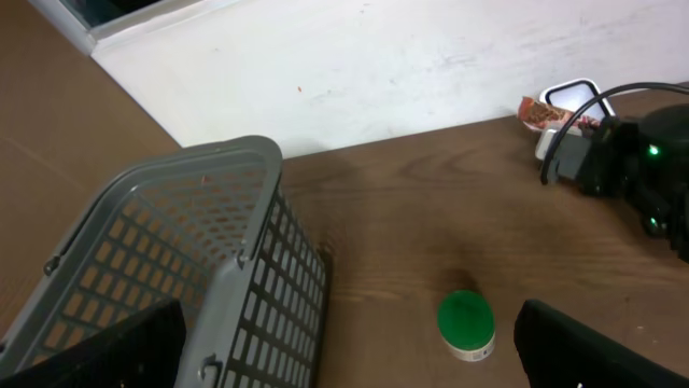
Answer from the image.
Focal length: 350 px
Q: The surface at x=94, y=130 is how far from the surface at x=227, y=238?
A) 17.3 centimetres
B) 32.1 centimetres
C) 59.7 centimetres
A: B) 32.1 centimetres
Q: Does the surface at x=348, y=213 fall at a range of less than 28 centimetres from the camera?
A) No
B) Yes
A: A) No
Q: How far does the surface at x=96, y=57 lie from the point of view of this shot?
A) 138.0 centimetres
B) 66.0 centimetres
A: B) 66.0 centimetres
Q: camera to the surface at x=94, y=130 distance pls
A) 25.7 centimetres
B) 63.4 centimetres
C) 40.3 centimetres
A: B) 63.4 centimetres
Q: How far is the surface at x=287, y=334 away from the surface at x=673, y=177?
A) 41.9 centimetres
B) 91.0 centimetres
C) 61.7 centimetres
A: A) 41.9 centimetres
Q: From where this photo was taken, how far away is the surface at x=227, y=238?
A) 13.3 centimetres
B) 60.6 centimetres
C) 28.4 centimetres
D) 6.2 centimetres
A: B) 60.6 centimetres
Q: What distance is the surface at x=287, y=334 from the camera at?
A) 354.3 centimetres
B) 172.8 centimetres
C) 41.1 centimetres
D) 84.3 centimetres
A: C) 41.1 centimetres
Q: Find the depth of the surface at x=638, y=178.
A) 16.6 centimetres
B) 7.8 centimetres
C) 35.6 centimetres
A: C) 35.6 centimetres
